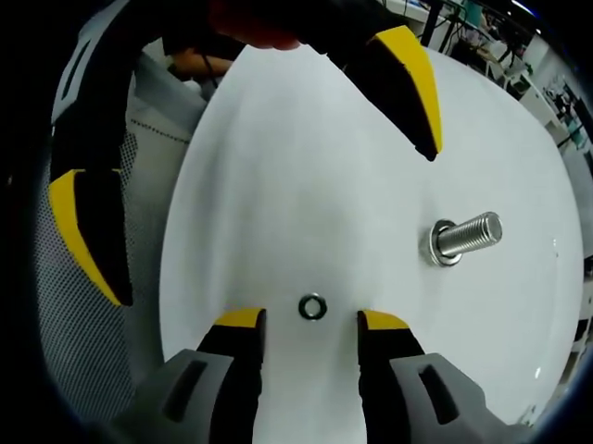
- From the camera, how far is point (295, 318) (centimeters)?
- 12.4 cm
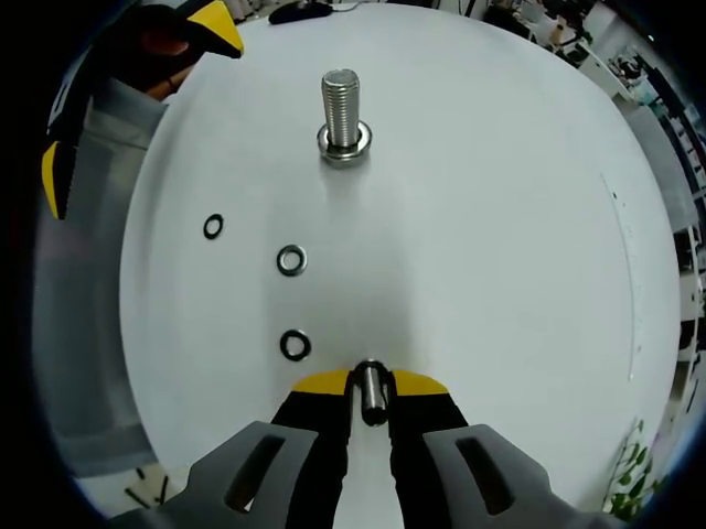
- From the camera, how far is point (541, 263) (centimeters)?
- 14.0 cm
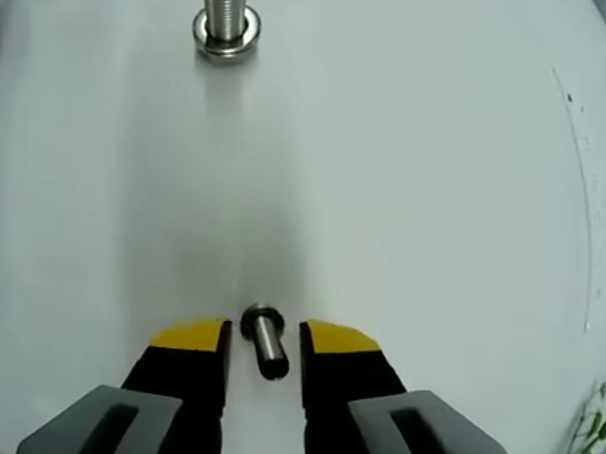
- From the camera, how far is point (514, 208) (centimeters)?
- 18.6 cm
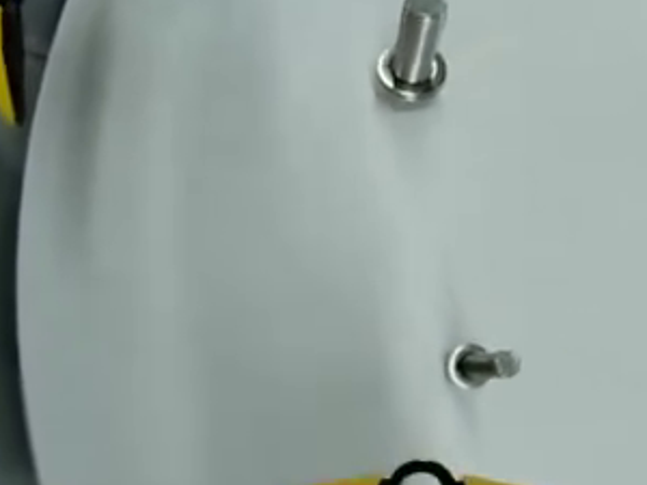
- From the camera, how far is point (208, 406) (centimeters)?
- 19.5 cm
